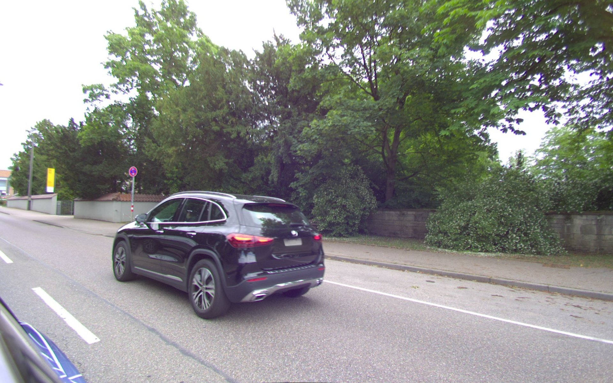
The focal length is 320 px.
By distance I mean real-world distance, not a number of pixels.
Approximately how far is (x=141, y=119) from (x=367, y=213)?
1840 centimetres

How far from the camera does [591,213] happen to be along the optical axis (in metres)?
10.5

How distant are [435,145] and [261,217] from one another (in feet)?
53.2

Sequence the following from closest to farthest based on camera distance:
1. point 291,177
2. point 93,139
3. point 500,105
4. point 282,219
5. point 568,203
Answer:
point 282,219 < point 500,105 < point 568,203 < point 291,177 < point 93,139

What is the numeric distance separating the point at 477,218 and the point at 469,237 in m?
0.69

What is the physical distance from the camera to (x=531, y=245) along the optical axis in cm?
981

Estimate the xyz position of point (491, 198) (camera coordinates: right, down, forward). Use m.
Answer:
(6.22, 0.24, 10.45)

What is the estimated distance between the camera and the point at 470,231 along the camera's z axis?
34.2 ft

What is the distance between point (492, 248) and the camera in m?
9.97

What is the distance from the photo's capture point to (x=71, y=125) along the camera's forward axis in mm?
24037

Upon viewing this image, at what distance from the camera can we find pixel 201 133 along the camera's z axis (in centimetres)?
1535

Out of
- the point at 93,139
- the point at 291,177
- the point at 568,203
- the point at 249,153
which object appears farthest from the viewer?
the point at 93,139

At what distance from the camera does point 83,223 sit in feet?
72.3

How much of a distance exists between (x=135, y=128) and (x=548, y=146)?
54992mm

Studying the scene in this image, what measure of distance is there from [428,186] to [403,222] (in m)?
4.04

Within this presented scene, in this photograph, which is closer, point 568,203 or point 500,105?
point 500,105

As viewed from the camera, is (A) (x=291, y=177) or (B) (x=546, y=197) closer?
(B) (x=546, y=197)

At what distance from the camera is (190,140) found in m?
16.7

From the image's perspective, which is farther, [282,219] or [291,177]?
[291,177]

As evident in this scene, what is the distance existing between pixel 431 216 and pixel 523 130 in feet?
16.9

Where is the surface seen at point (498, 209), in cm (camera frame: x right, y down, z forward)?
(609, 58, 987)

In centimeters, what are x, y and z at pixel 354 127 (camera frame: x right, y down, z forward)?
(168, -196, 1020)

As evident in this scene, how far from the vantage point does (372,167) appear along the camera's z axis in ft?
55.6
